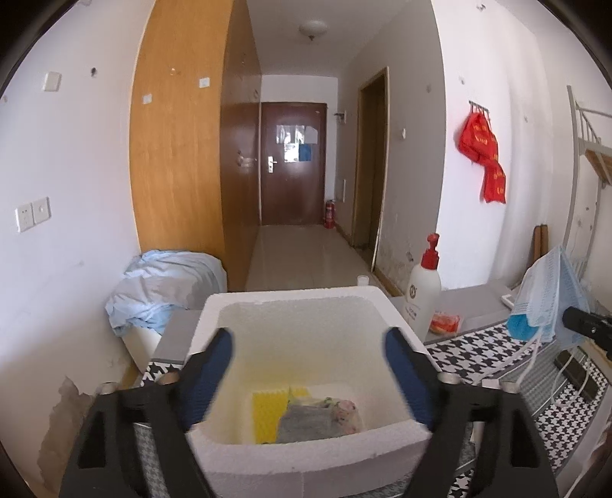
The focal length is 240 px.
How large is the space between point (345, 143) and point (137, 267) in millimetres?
2930

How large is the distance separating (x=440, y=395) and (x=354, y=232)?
2.909 metres

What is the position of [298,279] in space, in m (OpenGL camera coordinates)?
(-0.091, -0.121, -2.166)

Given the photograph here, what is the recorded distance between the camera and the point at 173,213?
3.847 ft

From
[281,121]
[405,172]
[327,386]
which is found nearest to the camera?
[327,386]

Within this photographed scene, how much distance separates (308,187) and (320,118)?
3.872ft

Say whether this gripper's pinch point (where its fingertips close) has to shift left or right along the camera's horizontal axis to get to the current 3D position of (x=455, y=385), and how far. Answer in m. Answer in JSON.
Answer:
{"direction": "right", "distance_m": 0.051}

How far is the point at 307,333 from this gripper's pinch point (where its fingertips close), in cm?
11.5

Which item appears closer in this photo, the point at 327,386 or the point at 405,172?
the point at 327,386

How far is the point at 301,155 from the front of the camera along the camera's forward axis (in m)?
3.410

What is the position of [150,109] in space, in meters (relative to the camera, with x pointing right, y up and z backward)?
(-0.892, 0.888, -0.880)

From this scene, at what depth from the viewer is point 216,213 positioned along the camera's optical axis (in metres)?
1.216

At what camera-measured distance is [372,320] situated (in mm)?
220

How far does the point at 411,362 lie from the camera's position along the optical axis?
0.080m

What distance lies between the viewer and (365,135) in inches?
93.00

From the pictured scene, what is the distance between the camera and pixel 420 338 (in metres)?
0.352

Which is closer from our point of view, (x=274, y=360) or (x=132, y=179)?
(x=274, y=360)

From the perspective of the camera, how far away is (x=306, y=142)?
10.903 ft

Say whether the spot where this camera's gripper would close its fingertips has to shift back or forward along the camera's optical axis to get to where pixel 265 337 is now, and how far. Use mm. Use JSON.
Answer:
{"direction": "forward", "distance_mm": 103}

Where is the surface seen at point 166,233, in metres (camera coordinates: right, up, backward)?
(-0.840, 0.197, -1.215)

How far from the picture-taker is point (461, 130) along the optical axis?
40.82 inches

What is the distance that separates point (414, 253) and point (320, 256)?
4.153 ft

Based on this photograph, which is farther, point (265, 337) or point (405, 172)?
point (405, 172)

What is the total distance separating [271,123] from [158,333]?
3.373 m

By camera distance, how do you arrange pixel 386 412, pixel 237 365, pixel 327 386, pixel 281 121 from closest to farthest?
pixel 386 412, pixel 237 365, pixel 327 386, pixel 281 121

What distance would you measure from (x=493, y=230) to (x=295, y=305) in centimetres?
183.8

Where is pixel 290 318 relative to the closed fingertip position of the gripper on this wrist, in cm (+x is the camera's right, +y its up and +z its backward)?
(-1.8, -1.7, -10.0)
